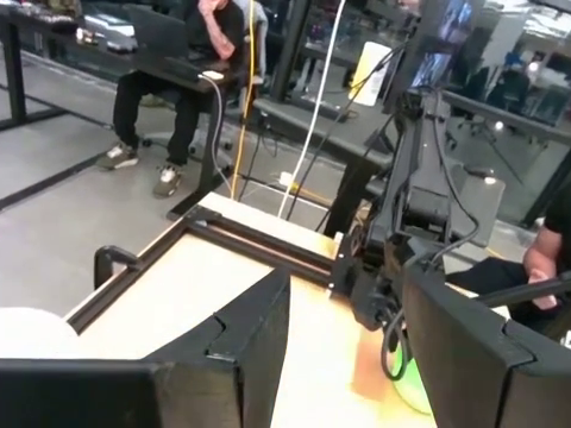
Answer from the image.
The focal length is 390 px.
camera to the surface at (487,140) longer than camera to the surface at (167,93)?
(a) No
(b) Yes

b

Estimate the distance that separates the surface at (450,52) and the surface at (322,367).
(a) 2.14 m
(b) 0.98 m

b

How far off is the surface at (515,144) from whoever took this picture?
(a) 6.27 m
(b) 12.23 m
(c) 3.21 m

c

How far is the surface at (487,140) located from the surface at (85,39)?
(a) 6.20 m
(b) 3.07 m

b

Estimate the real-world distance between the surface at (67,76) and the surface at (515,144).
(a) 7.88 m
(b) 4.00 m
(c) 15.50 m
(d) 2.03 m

b

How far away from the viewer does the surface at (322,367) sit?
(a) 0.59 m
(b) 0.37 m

a

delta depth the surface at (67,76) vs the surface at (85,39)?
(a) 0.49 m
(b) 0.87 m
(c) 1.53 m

c

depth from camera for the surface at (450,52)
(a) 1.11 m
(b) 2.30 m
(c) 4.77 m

a

